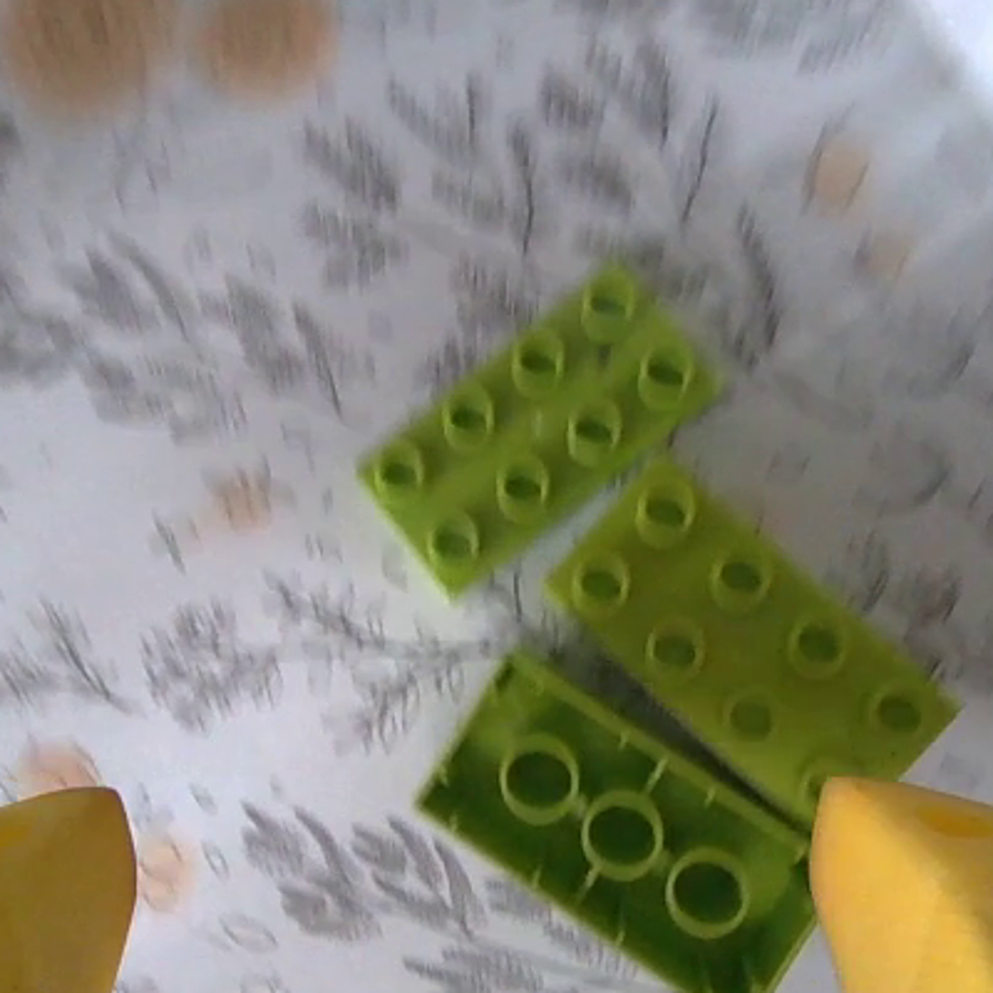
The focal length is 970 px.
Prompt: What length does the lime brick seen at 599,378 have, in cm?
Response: approx. 6.1 centimeters

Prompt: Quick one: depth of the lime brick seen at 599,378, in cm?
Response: approx. 17.5 centimeters

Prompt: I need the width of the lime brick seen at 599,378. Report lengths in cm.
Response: approx. 3.1 centimeters

